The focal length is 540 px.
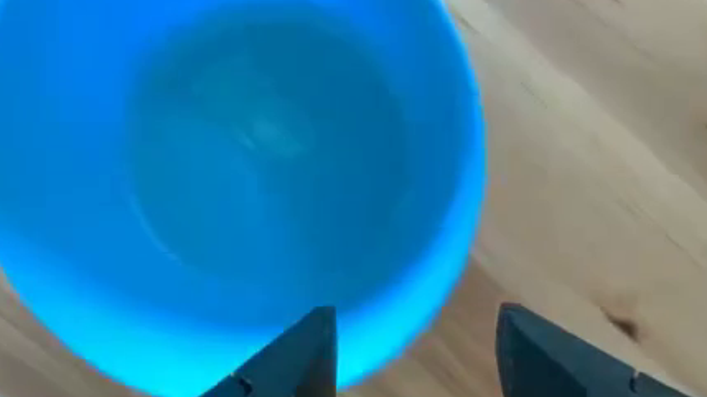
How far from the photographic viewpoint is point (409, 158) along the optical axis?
0.161 m

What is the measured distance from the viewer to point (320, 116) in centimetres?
16.4

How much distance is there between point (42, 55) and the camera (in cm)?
14.3

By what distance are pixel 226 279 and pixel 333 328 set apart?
0.284 ft

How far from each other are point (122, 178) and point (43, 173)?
2.5 centimetres

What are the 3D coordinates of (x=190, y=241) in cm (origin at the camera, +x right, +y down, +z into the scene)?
(-5.2, 1.4, 17.2)

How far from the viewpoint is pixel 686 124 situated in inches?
5.99

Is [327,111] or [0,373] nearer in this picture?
[327,111]

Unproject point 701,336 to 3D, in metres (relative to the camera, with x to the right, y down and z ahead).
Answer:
(0.107, 0.043, 0.158)

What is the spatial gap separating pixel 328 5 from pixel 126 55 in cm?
6.0

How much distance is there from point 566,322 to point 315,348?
109mm

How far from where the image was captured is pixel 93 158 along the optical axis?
16.0cm

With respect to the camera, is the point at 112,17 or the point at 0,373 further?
the point at 0,373

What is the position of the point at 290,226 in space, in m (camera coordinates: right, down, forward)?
(-0.019, 0.009, 0.169)

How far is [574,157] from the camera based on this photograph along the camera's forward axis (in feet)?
0.514

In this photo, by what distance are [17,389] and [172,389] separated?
0.314 feet

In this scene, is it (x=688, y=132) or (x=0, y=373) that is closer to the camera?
(x=688, y=132)

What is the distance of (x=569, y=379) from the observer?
0.238ft

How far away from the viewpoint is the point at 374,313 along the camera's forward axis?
140mm

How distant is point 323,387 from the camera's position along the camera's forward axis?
0.084m

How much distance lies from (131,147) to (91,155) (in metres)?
0.013
